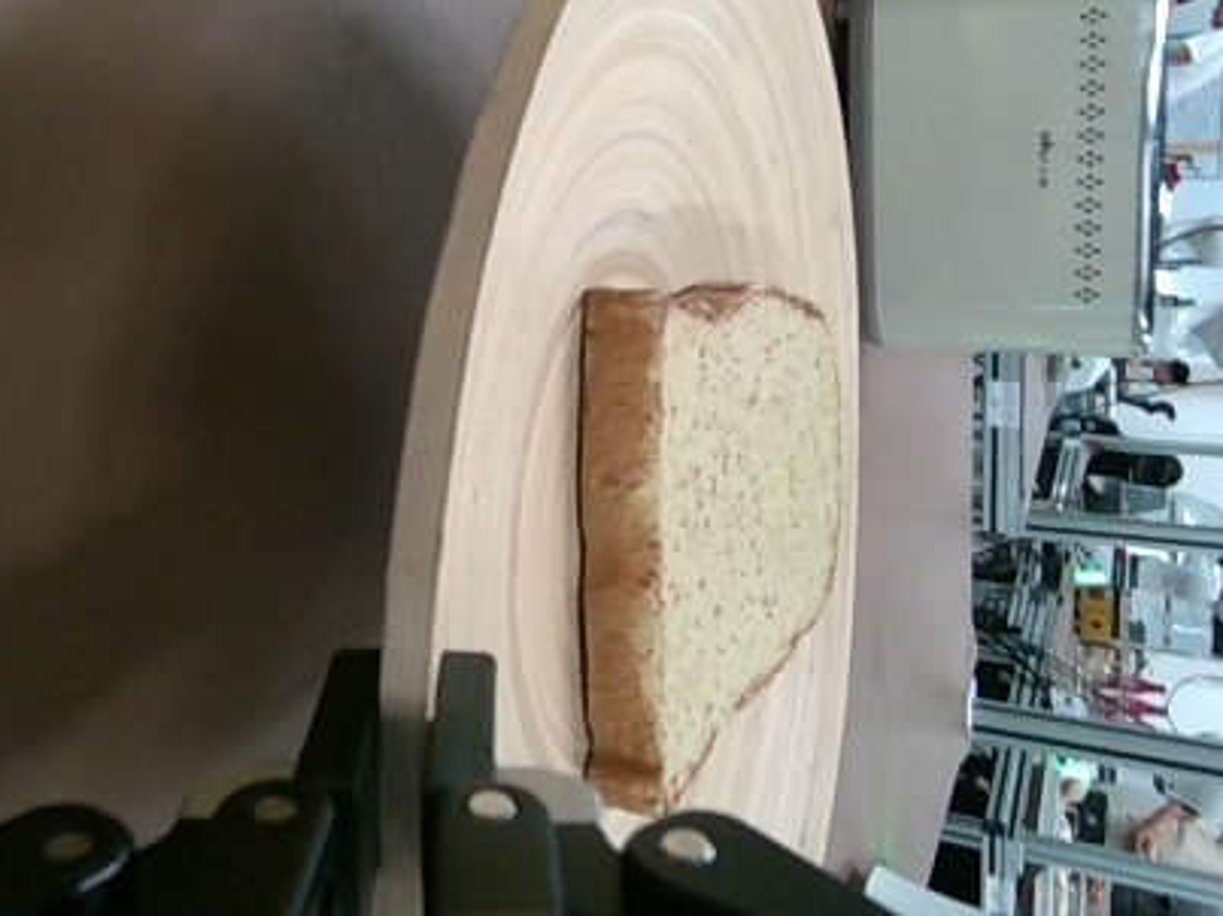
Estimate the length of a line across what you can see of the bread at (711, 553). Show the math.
True size ≈ 11.2 cm
Opposite edges: (711, 286), (711, 750)
Size in pixels = 750 − 286 = 464 px
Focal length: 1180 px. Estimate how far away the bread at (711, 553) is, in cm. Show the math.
Distance = focal length × true size / size in pixels = 1180 × 11.2 / 464 = 28.5 cm
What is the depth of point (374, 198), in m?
0.302
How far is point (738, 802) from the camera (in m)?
0.309
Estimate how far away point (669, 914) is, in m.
0.105
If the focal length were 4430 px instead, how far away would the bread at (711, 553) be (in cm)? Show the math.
Distance = focal length × true size / size in pixels = 4430 × 11.2 / 464 = 106.9 cm
